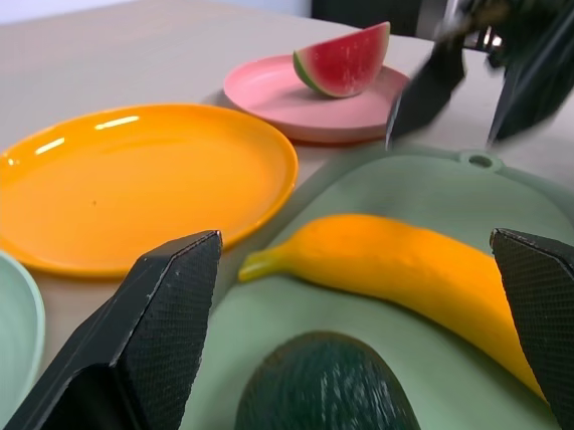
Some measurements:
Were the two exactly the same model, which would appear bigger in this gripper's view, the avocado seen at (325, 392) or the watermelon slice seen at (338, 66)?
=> The avocado.
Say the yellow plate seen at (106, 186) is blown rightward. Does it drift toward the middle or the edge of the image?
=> The middle.
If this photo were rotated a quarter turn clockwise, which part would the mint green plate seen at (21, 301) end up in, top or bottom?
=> Top.
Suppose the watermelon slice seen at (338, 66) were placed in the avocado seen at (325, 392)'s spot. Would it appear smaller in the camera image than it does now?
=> No.
